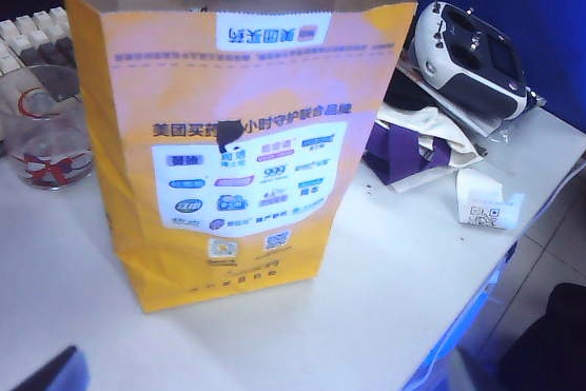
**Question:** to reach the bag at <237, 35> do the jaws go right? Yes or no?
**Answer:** No.

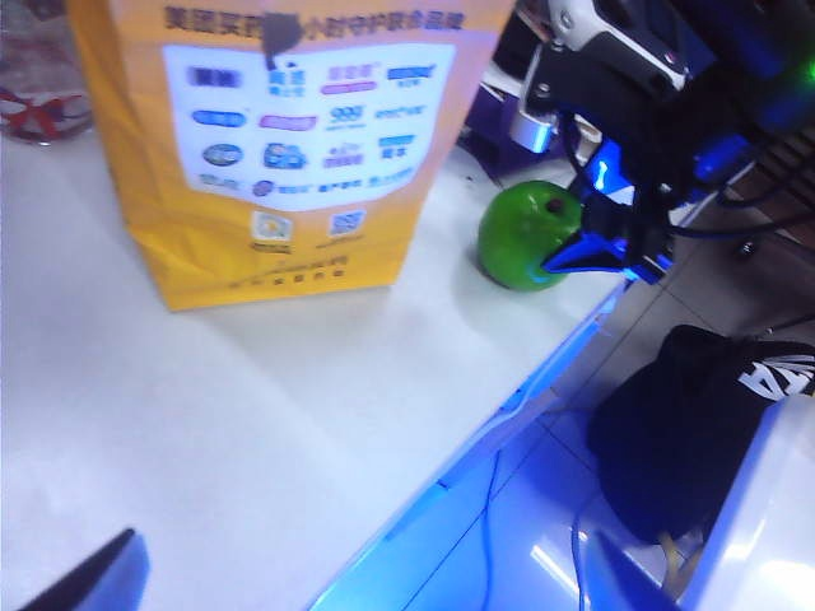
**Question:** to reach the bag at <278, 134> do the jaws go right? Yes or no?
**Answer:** No.

